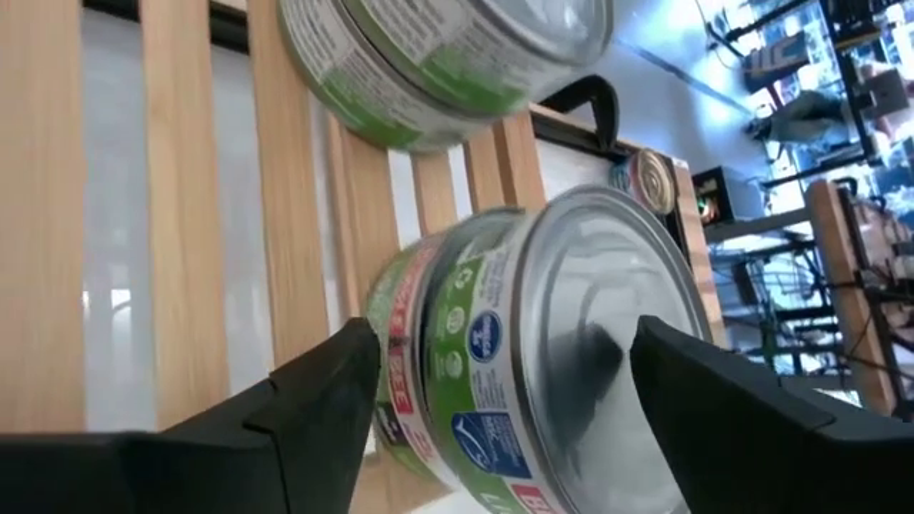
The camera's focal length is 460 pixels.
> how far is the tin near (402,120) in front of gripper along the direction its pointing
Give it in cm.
4.6
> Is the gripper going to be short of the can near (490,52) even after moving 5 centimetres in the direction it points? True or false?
False.
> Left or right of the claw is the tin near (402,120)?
left
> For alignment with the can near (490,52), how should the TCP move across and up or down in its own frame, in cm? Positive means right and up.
-0.3, 6.5
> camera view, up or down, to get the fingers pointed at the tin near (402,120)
up
